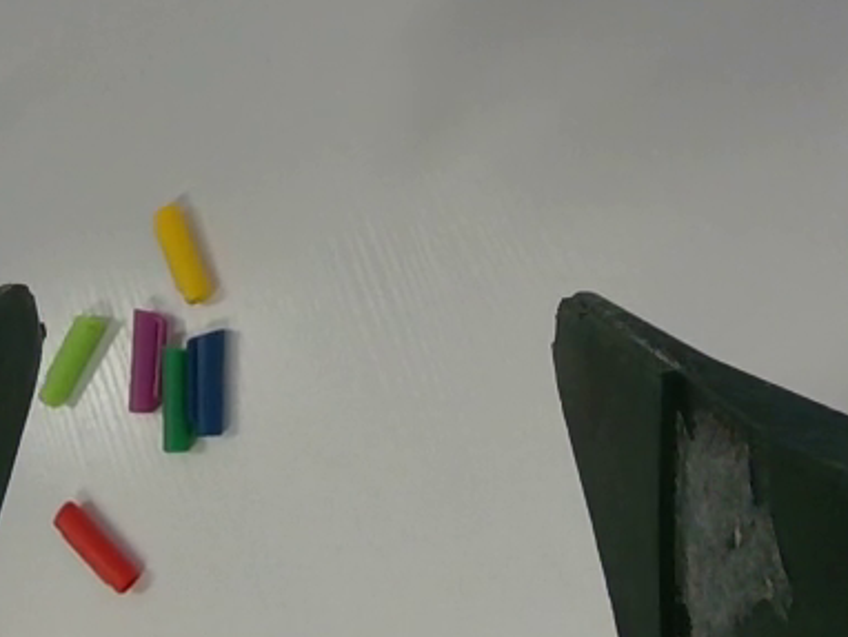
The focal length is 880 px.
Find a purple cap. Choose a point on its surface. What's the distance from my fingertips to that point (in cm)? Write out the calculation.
Where the fingertips would meet: at (311, 298), depth ≈ 14.9 cm
Purple cap: at (147, 334), depth ≈ 35.5 cm
Ahead = object depth − fingertip depth = 35.5 − 14.9 = 20.6 cm
Right of the fingertips ≈ -7.1 cm
Down from the fingertips ≈ 3.8 cm
Straight-line distance = √(ahead² + right² + down²) = √(20.6² + (-7.1)² + 3.8²) = 22.1 cm
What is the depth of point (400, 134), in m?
0.34
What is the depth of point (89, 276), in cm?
37.9
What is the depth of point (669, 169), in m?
0.31
